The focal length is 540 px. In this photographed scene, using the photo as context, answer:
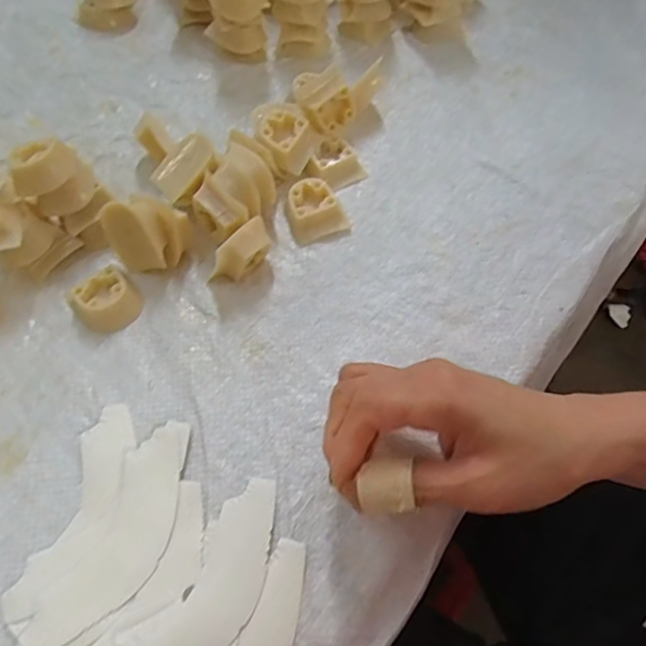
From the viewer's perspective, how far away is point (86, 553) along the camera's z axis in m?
0.27

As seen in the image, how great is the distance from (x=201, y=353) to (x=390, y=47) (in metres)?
0.32

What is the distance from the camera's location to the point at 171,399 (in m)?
0.31

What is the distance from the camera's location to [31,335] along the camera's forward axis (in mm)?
338

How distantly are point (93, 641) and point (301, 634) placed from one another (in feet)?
0.32

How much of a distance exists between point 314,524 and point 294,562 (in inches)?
0.81

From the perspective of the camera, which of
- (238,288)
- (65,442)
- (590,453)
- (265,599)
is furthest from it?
(238,288)

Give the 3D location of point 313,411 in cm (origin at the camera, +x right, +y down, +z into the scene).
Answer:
(-0.5, 5.1, 31.1)

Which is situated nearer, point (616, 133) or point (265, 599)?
point (265, 599)

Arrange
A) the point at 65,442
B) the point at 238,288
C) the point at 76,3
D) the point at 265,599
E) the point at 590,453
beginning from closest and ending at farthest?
1. the point at 590,453
2. the point at 265,599
3. the point at 65,442
4. the point at 238,288
5. the point at 76,3

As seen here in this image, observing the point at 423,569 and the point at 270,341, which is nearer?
the point at 423,569

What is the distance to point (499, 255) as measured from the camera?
14.27 inches

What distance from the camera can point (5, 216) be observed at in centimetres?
31.9

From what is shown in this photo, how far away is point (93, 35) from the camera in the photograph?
19.10 inches

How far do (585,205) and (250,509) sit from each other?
306mm

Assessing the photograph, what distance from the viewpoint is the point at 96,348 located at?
0.33 m

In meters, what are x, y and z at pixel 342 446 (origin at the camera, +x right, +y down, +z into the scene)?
(0.008, 0.052, 0.227)

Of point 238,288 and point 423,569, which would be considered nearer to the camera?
point 423,569

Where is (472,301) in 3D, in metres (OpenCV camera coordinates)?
(0.096, -0.014, 0.347)

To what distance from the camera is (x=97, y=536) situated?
0.28m

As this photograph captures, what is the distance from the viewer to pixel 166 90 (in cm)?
44.2

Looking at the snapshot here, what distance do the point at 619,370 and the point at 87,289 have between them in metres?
1.09

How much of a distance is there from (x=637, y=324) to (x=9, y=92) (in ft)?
3.89
